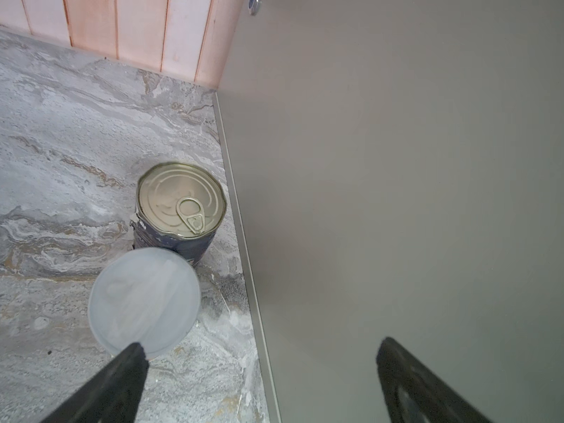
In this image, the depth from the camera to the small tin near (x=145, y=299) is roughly 6.4 in.
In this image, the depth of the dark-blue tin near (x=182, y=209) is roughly 7.5 in.
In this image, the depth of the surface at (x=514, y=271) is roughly 3.9 in.
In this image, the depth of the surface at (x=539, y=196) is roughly 3.8 in.
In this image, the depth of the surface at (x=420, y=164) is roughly 5.2 in.
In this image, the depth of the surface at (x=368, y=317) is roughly 6.1 in.
